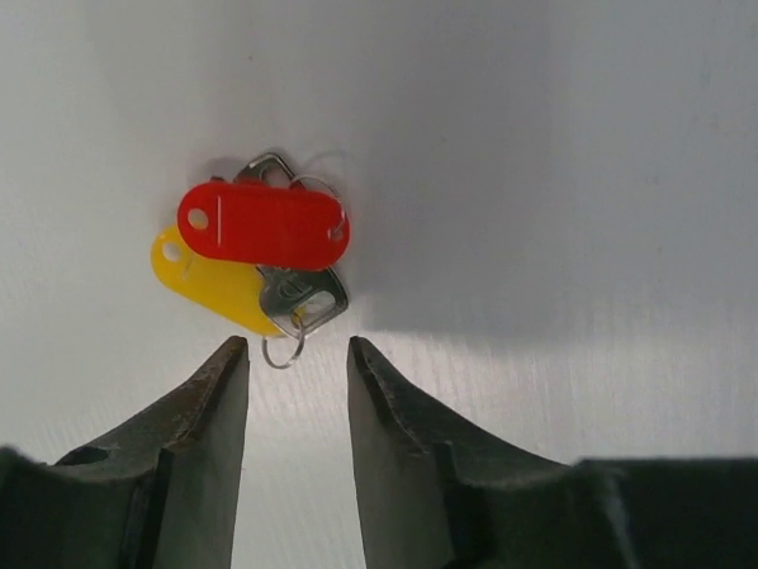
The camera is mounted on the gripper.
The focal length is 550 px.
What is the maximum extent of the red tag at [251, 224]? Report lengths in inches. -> around 1.9 in
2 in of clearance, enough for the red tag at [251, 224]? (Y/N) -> Y.
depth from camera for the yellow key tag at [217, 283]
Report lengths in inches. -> Close to 6.4 in.
